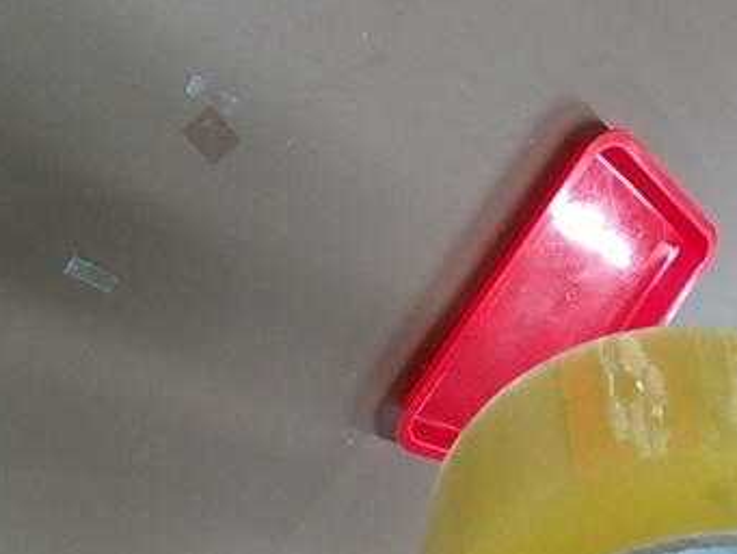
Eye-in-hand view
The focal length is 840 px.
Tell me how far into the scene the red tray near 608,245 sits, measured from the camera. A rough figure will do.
Estimated at 792 mm.
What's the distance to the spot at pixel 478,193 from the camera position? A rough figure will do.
683 mm, roughly.
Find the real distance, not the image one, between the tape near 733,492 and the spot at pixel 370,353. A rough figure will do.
Estimated: 594 mm.
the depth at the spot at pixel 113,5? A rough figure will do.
488 mm from the camera.
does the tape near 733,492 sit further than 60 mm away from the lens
Yep
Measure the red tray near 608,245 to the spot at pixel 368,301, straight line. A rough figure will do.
262 mm or so.
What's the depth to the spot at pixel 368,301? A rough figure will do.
About 678 mm.
